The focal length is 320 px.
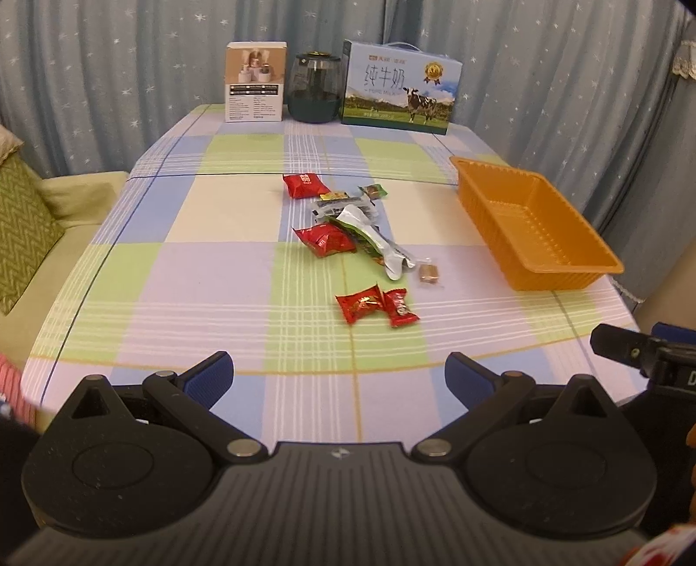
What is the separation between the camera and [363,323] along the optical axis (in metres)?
0.319

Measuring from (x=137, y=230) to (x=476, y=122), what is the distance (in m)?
1.031

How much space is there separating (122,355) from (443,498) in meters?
0.309

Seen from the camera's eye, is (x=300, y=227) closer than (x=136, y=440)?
No

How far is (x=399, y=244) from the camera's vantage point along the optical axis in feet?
1.368

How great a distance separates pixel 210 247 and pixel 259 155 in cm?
25.9

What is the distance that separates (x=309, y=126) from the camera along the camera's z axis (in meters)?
0.680

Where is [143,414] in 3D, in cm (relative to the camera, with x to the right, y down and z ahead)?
(-5.9, 4.1, 7.8)

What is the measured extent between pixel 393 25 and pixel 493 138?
20.34 inches

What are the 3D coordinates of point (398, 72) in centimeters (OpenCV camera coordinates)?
(13.5, -46.9, 63.8)

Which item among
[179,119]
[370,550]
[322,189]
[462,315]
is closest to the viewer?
[370,550]

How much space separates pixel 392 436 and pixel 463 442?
0.667 ft

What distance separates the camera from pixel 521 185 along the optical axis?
524 millimetres

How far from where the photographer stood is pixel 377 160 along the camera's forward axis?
1.918ft

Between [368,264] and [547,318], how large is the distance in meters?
0.241

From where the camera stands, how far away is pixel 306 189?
0.454 metres

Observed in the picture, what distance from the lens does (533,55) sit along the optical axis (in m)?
0.740

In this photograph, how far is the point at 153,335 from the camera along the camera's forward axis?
0.277 metres

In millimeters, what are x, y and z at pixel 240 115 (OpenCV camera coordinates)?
(-229, -371, 663)

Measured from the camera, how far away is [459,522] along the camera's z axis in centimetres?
3.9

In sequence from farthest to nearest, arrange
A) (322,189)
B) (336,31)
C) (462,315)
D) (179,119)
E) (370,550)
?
(179,119), (336,31), (322,189), (462,315), (370,550)

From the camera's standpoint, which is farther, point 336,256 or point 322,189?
point 322,189

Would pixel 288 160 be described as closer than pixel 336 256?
No
